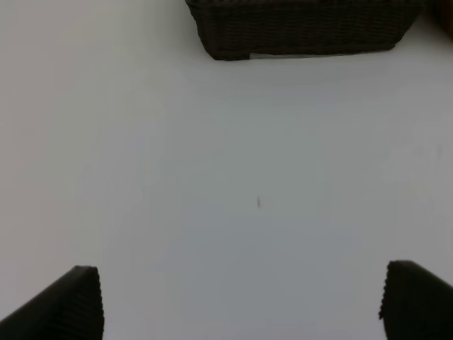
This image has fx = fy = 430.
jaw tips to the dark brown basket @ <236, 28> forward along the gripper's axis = 390 millimeters
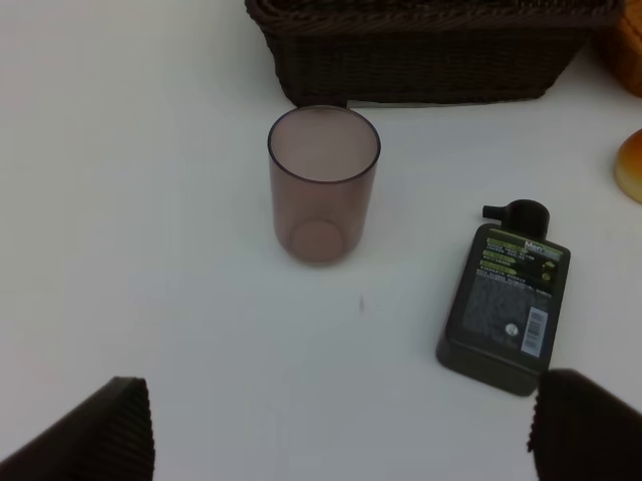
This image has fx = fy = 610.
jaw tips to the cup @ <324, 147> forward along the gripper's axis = 303 millimeters
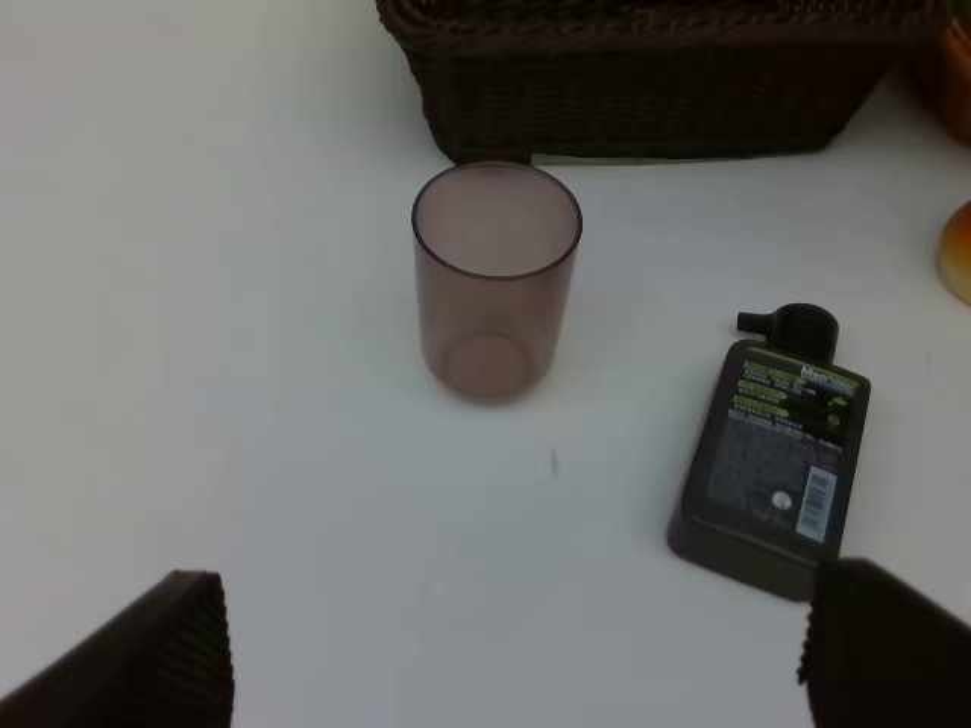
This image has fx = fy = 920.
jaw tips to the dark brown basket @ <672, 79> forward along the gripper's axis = 394 millimeters
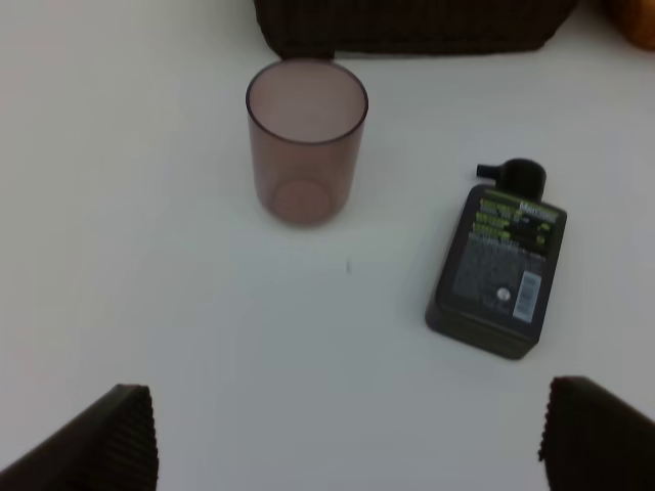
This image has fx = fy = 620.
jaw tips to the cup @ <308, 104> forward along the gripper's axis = 295 millimeters
